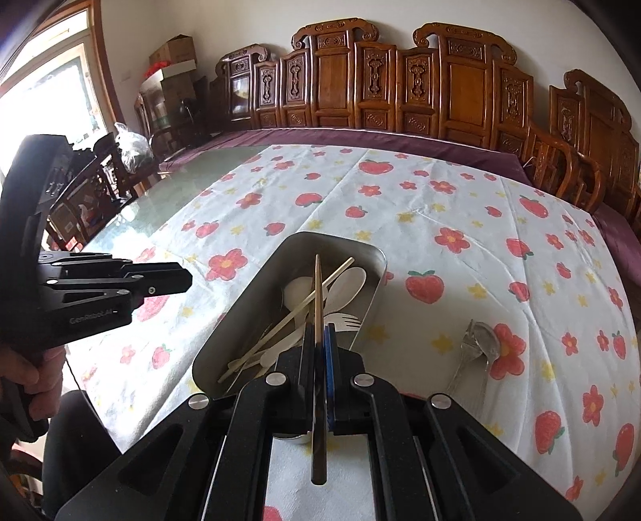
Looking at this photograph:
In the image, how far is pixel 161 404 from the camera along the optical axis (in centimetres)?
20.8

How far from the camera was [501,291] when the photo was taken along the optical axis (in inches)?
10.08

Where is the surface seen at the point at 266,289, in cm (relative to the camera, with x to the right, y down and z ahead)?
(-5.9, 2.1, 27.2)

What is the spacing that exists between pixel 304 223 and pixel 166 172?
141.1cm

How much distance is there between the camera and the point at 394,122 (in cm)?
104.0

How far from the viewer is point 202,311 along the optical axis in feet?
0.974

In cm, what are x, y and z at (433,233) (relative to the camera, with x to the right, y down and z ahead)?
(17.3, -5.5, 34.3)

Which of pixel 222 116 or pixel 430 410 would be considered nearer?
pixel 430 410

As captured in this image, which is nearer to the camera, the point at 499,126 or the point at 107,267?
the point at 107,267

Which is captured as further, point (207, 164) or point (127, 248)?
point (207, 164)

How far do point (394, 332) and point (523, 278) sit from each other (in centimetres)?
21.8

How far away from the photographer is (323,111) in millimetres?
1178

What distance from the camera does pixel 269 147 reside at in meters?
0.717

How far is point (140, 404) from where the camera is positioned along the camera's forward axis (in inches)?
8.11

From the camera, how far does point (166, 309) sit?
0.306m

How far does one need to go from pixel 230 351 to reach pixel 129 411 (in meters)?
0.174

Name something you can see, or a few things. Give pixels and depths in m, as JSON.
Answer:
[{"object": "white plastic fork", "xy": [344, 320], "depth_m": 0.244}, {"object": "metal spoon", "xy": [486, 341], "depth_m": 0.204}, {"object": "metal fork", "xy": [466, 353], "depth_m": 0.200}]

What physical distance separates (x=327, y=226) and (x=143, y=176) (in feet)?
5.664
